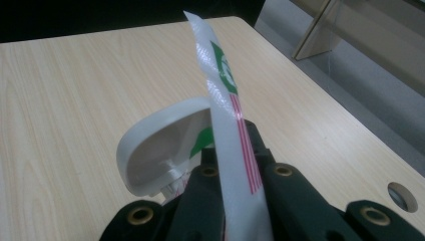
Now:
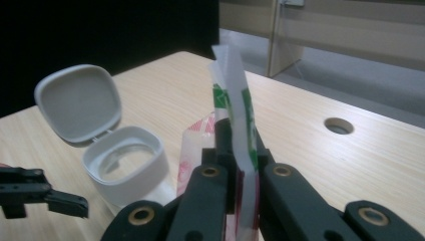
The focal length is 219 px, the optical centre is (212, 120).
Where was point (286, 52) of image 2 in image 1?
[323, 39]
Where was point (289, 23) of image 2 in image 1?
[344, 10]
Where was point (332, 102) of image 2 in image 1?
[395, 158]
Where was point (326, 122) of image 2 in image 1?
[389, 184]
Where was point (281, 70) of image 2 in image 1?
[309, 56]
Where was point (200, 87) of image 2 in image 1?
[256, 82]
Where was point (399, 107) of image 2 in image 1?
[404, 138]
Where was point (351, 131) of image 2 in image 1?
[413, 208]
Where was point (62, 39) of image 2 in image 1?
out of view
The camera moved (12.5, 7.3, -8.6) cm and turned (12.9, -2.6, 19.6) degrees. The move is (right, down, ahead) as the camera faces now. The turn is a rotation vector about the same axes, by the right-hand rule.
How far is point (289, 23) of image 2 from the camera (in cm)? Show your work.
Match in image 1: (344, 10)
Lens distortion: small
With the camera's turn undone = (344, 10) rotated by (-12.9, 2.6, -19.6) degrees = (310, 28)
Shift in x = 310 - 289 = 21 px
Pixels from centre = 310 - 212 = 98 px
Depth = (focal length * move right - pixels from centre * move ahead) / shift = (219 * 12.5 - 98 * (-8.6)) / 21 = (2737.5 - (-842.8)) / 21 = 3580.3 / 21 = 170.5 cm
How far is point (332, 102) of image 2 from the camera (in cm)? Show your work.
Match in image 1: (395, 158)
Lens distortion: small
With the camera's turn undone = (395, 158) rotated by (-12.9, 2.6, -19.6) degrees = (430, 141)
Shift in x = 430 - 332 = 98 px
Pixels from centre = 430 - 212 = 218 px
Depth = (focal length * move right - pixels from centre * move ahead) / shift = (219 * 12.5 - 218 * (-8.6)) / 98 = (2737.5 - (-1874.8)) / 98 = 4612.3 / 98 = 47.1 cm
